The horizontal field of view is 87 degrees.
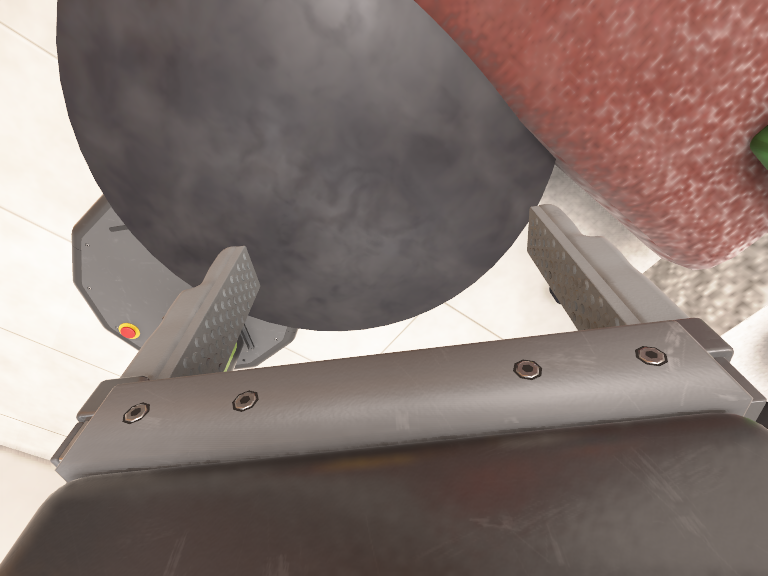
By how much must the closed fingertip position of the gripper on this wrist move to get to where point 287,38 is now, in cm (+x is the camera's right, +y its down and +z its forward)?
(-6.6, -15.0, 10.7)

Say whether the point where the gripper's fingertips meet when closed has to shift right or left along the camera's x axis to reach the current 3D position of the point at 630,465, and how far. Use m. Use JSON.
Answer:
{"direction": "right", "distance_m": 0.031}

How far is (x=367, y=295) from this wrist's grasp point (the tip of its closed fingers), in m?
0.244

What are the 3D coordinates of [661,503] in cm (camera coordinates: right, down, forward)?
(3.3, 2.6, 4.9)

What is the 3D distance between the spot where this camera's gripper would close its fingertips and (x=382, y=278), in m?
0.226

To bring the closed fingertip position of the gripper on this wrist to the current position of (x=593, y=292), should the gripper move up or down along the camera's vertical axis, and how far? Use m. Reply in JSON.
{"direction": "down", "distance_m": 0.017}

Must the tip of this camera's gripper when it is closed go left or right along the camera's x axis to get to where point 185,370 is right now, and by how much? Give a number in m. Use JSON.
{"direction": "left", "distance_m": 0.055}

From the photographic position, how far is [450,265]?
1.284 feet

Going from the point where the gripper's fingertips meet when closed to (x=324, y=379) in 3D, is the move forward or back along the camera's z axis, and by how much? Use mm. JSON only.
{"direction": "back", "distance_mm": 88}

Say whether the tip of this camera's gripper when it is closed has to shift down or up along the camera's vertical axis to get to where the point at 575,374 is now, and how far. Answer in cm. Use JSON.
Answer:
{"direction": "down", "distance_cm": 3.1}

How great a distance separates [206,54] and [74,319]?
1335 millimetres

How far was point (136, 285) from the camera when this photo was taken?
2.959 ft

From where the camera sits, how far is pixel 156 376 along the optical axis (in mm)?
102

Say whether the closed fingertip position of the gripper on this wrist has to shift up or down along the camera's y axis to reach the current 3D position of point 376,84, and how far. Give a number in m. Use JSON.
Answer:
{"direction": "up", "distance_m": 0.128}

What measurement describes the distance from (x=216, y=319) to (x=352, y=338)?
48.00 inches

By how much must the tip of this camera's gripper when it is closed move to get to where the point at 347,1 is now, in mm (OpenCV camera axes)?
(-25, -170, 100)

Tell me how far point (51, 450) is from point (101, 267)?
4.128ft

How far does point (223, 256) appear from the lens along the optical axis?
0.153 m

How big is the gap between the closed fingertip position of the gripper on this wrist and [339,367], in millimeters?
92

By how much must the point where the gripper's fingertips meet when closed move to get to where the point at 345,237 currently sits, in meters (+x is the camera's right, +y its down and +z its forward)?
(-0.035, -0.028, 0.188)
